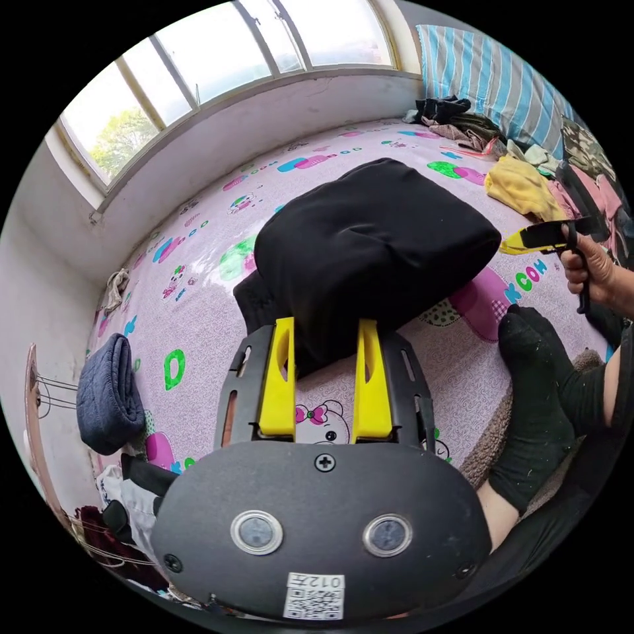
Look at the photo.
Query: Find the distance between the spot at pixel column 156, row 355 and the camera.
Result: 41.3 cm
Query: Is the spot at pixel column 440, row 331 nearer to the point the photo was taken from than the spot at pixel column 245, row 268?
Result: Yes
Query: In this picture, how far from the camera is the spot at pixel column 328, row 403?
Result: 26.1 cm
Query: If you stretched a string from the spot at pixel column 328, row 403 straight to the spot at pixel column 350, row 156, how long would it be?
Result: 92.8 cm
Query: Are the camera and the spot at pixel column 350, row 156 separated by more than 41 cm?
Result: Yes
Query: Find the depth of the spot at pixel column 251, row 268.
Result: 42.2 cm
Query: From this vantage point, how far off is the spot at pixel column 256, row 160?
Result: 93.6 cm
